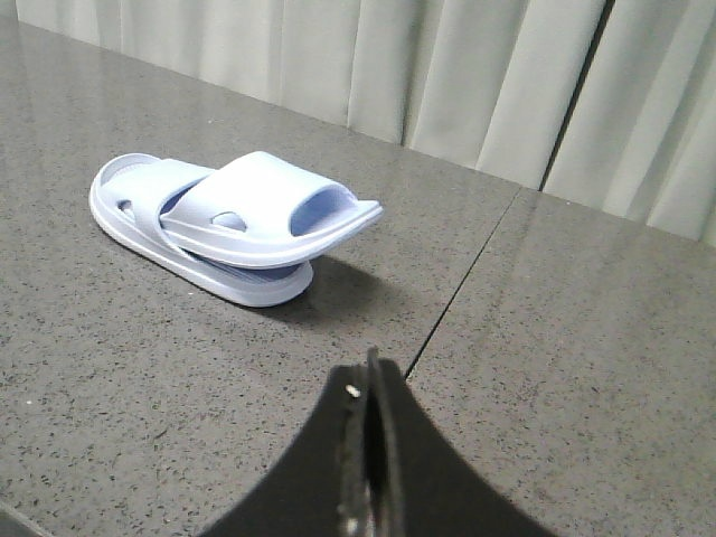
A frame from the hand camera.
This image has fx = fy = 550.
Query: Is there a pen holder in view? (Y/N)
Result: N
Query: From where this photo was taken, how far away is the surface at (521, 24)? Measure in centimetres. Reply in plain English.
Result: The depth is 65.8 cm.
